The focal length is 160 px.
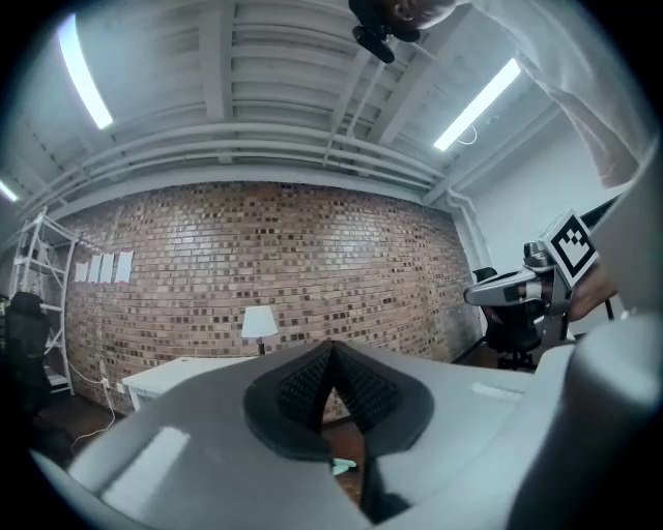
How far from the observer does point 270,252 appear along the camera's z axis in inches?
50.25

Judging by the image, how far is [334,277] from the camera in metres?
1.384

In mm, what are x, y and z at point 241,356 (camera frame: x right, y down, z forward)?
(-667, 690, 970)

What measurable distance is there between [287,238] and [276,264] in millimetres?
261

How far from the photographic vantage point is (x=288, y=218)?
4.650ft

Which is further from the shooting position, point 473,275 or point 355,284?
point 473,275

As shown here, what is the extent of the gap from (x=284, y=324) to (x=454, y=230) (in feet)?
9.989

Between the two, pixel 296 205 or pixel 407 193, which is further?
pixel 407 193

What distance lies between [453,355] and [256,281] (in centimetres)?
245.6

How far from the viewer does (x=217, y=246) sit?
3.741 feet

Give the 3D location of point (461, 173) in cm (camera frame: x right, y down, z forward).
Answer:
(176.1, -123.5, 156.7)

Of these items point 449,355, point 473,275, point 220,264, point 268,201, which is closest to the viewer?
point 220,264

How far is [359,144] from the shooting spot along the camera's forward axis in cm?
135.3

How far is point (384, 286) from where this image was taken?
1.523 metres

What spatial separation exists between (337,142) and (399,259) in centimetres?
147.5

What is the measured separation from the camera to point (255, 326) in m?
0.797

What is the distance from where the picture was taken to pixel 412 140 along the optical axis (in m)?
1.657

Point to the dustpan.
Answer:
(341,469)
